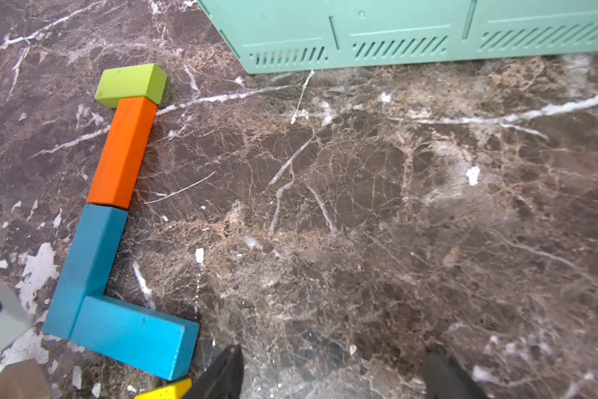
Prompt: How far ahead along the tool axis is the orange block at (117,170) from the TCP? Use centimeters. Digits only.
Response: 13.9

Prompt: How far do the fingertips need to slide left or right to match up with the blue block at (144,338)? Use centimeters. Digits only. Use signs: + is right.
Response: -12.1

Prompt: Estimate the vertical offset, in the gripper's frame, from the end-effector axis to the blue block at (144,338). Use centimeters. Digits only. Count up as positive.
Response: -5.8

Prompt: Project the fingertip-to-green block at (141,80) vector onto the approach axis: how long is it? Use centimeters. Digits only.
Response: 19.0

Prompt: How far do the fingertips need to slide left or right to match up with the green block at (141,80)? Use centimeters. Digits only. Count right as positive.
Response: -16.7

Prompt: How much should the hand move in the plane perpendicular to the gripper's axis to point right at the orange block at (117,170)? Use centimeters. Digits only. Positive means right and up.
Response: [-17.2, 1.8]

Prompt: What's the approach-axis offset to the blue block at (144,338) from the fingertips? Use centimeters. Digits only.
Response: 5.5

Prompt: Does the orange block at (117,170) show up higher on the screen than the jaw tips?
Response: yes

